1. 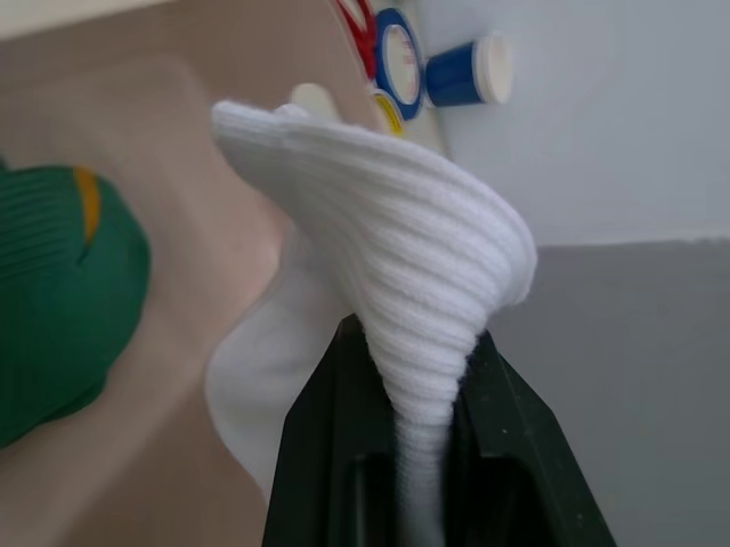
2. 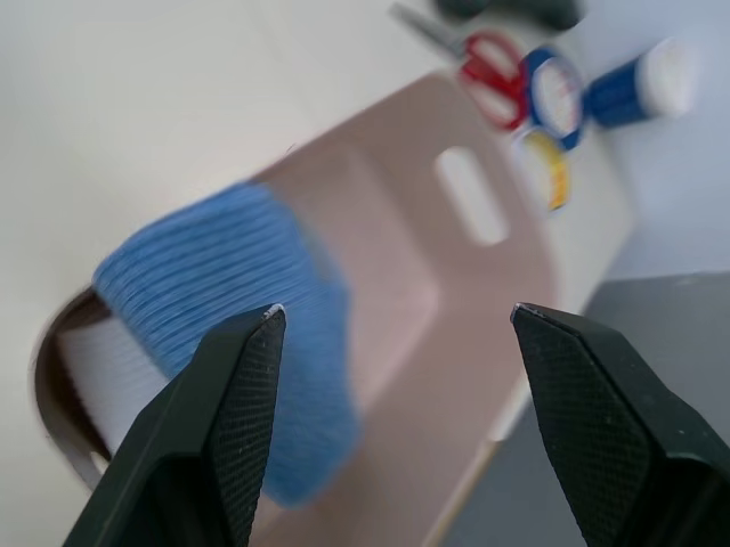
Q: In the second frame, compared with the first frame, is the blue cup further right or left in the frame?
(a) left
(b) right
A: b
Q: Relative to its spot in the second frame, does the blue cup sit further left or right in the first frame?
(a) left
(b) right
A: a
